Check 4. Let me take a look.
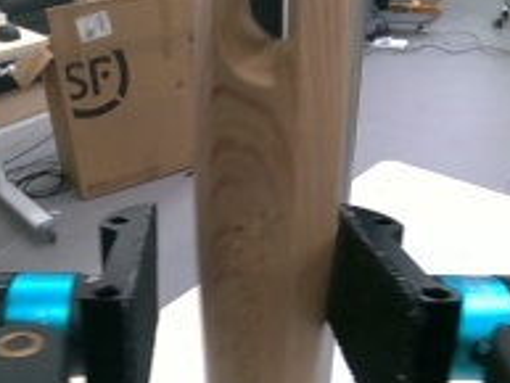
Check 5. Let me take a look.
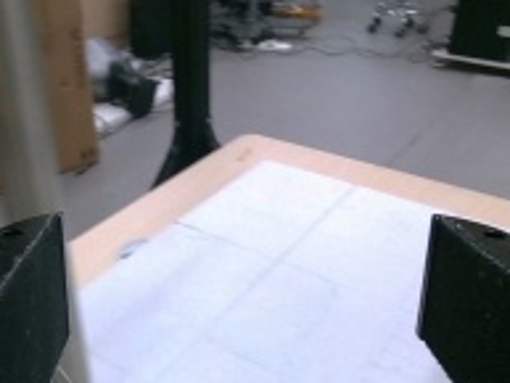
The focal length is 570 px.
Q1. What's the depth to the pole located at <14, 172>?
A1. The depth of the pole located at <14, 172> is 16 cm.

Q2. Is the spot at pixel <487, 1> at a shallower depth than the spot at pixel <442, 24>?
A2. Yes

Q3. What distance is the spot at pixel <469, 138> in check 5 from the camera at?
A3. The spot at pixel <469, 138> in check 5 is at a depth of 251 cm.

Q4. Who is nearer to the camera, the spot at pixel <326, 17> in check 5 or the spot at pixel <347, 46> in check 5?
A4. Between the spot at pixel <326, 17> in check 5 and the spot at pixel <347, 46> in check 5, the one that comes first in depth is the spot at pixel <347, 46> in check 5.

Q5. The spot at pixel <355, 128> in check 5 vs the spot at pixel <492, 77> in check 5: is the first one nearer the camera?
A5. Yes

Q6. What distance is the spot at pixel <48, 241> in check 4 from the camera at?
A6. The z-distance from the camera to the spot at pixel <48, 241> in check 4 is 173 cm.

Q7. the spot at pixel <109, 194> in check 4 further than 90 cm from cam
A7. Yes

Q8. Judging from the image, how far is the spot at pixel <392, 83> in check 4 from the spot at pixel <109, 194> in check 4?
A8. Taking depth into account, the spot at pixel <392, 83> in check 4 and the spot at pixel <109, 194> in check 4 are 164 cm apart.

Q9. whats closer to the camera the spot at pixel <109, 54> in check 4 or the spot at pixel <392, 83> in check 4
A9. Out of the spot at pixel <109, 54> in check 4 and the spot at pixel <392, 83> in check 4, closest to the camera is the spot at pixel <109, 54> in check 4.

